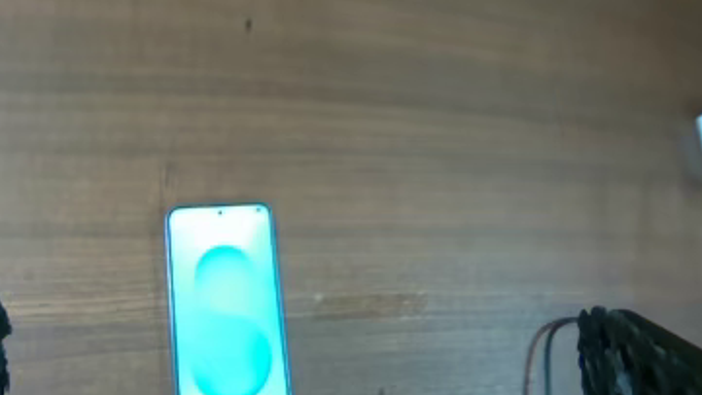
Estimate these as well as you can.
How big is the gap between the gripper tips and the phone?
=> 30.9 cm
